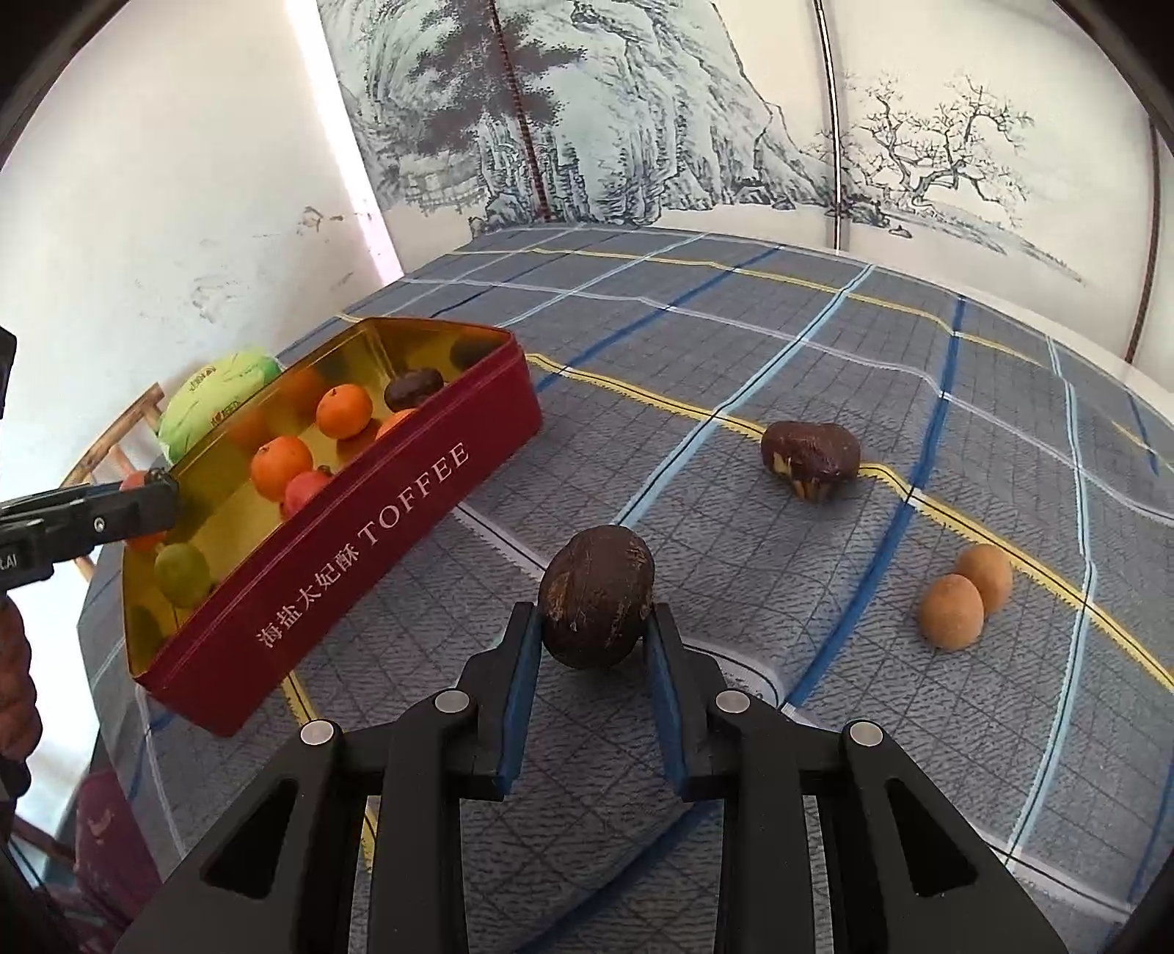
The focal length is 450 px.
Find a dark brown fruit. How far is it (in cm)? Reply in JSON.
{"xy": [596, 606], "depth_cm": 10.7}
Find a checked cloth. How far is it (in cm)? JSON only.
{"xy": [734, 353], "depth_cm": 25.5}
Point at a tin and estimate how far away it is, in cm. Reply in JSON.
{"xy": [353, 536], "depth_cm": 16.0}
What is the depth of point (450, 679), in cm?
14.0
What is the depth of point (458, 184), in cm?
71.8
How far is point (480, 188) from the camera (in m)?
0.708
